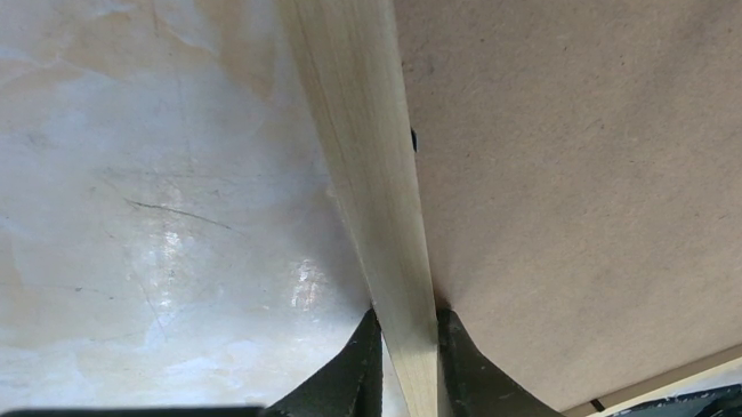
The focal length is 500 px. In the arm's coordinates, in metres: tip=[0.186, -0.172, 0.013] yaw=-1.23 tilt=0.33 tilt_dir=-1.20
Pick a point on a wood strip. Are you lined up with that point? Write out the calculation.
Wood strip: pixel (338, 16)
Spot straight below the gripper: (412, 323)
Gap right in the image: about -0.013 m
Gap up in the image: about 0.092 m
Image right, in the arm's axes = (cos(yaw), sin(yaw)) = (cos(-1.23), sin(-1.23)) = (0.334, -0.942)
Image up, in the arm's axes = (-sin(yaw), cos(yaw)) = (0.942, 0.334)
Move = gap right * image right + gap up * image up = -0.013 * (0.334, -0.942) + 0.092 * (0.942, 0.334) = (0.082, 0.043) m
New position = tip + move = (0.186, -0.172) + (0.082, 0.043) = (0.268, -0.129) m
Length of the move = sqrt(0.082^2 + 0.043^2) = 0.093 m
Lined up (within 0.02 m)? 0.093 >= 0.02, so no
